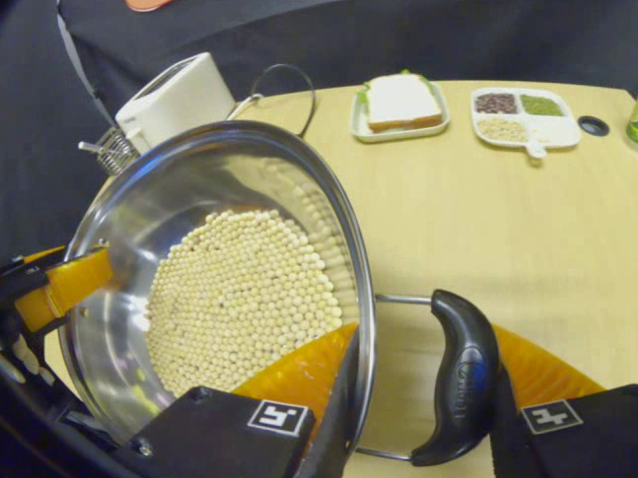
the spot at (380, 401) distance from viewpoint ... 24.5 centimetres
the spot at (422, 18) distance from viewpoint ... 45.6 centimetres
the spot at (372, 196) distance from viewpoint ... 38.2 centimetres
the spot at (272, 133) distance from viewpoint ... 18.6 centimetres
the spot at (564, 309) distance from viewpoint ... 22.4 centimetres
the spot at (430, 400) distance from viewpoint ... 22.9 centimetres
